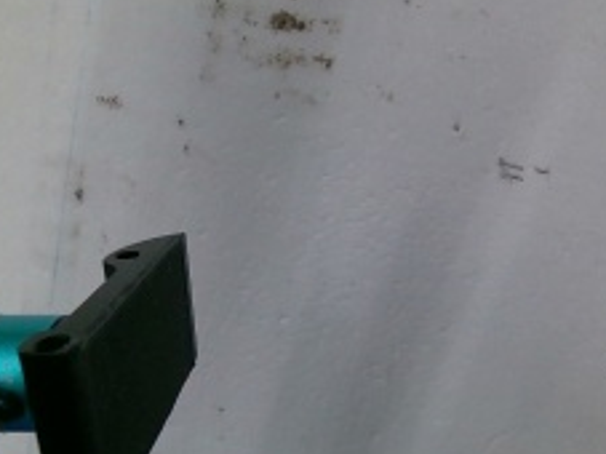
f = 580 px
- Less than 30 cm from the camera: is that where the point at (x=300, y=30) is?
- yep
- Estimate the distance that separates the point at (x=89, y=407) and the point at (x=375, y=148). (in centimeters)
- 12.6 cm
- Report the depth value at the point at (x=257, y=182). (in centimeters)
- 18.6 cm
- How much distance separates the camera from the point at (x=89, y=407)? (in centimeters)
- 7.2 cm
- Need the farther of the point at (x=116, y=425) and the point at (x=412, y=62) from the camera.
- the point at (x=412, y=62)
- Give the depth of the point at (x=375, y=148) relative to the camera. (in centimeters)
- 17.9 cm
